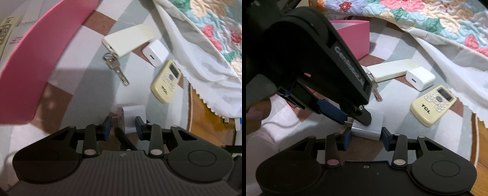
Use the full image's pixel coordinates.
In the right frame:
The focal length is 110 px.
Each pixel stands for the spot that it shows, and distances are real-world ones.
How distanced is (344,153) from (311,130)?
0.233ft

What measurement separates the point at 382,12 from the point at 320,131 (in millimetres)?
345

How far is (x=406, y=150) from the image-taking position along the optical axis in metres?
0.067

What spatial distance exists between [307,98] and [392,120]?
5.32 inches

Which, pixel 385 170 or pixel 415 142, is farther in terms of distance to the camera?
pixel 415 142

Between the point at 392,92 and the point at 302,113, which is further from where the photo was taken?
the point at 392,92

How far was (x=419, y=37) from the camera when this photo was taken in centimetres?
25.3

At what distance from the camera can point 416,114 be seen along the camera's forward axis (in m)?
0.181

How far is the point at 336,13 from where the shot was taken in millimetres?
299

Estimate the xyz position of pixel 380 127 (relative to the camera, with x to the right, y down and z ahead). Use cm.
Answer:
(1.7, 2.8, 13.0)

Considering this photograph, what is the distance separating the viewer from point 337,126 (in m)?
0.177

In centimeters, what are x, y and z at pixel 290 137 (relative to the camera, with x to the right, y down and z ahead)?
(-13.4, 6.0, 16.2)

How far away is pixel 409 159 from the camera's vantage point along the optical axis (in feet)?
0.455

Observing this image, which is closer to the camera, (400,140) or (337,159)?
(337,159)

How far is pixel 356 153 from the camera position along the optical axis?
0.493ft

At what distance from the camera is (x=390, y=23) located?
12.29 inches

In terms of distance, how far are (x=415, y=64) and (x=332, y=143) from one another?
282mm
